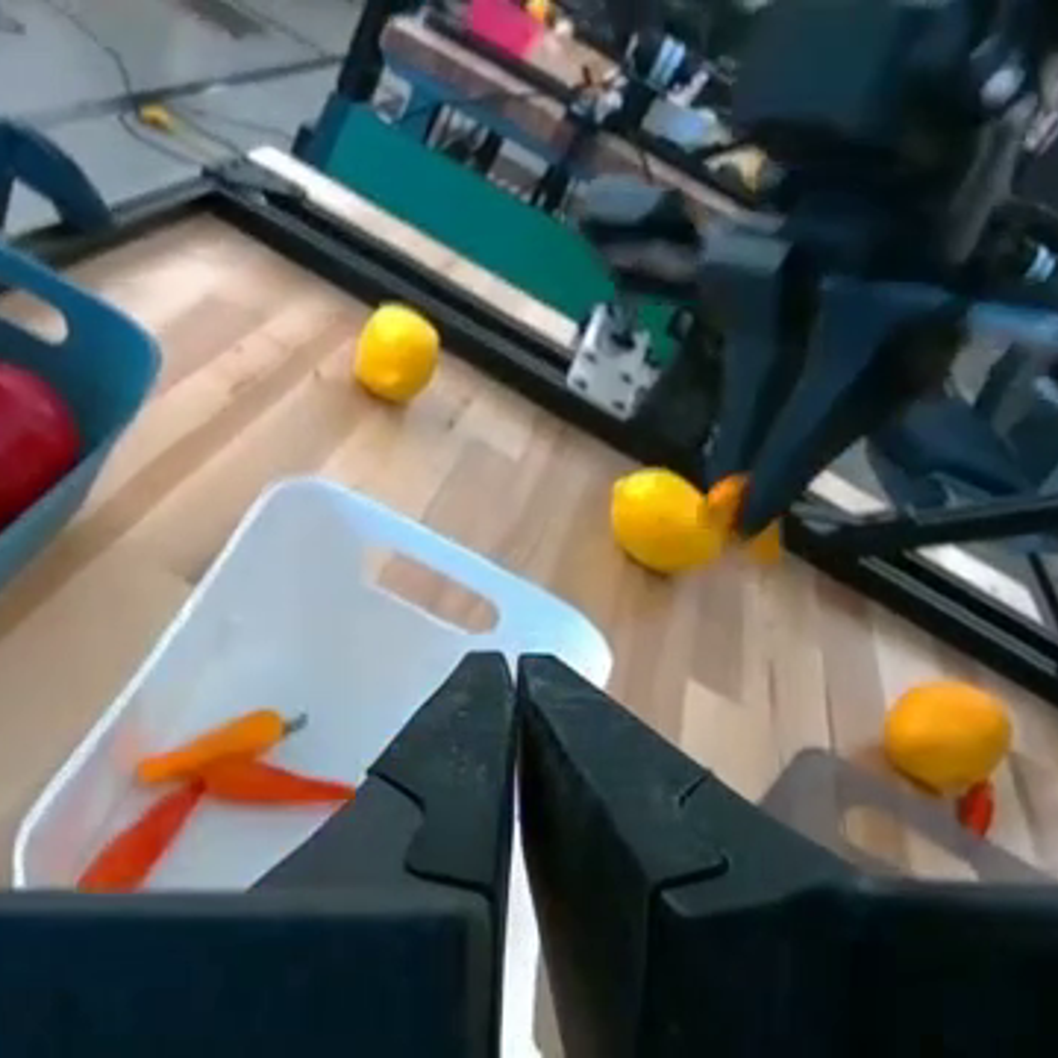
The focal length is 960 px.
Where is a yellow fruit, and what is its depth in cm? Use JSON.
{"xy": [398, 351], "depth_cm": 56.2}
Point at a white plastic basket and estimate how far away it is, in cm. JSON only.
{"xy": [292, 636], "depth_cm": 37.5}
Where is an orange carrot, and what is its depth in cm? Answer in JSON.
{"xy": [260, 730], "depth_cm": 33.9}
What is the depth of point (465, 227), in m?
1.60
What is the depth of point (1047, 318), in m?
0.25
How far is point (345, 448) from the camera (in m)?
0.53
